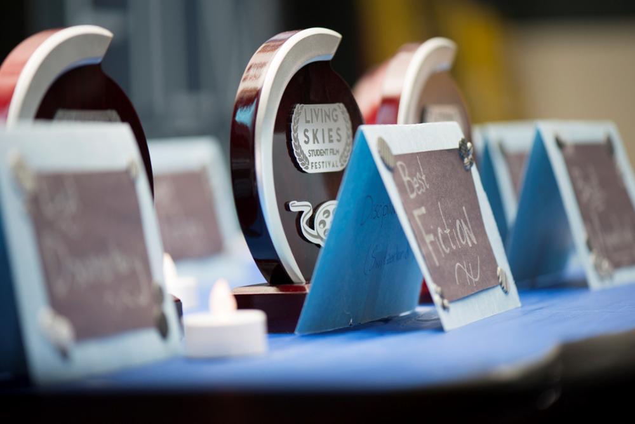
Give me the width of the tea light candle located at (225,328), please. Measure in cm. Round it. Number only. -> 4
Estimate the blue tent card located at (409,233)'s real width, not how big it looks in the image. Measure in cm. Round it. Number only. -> 11
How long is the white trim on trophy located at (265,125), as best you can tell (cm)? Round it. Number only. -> 14
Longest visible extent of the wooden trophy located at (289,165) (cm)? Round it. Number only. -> 17
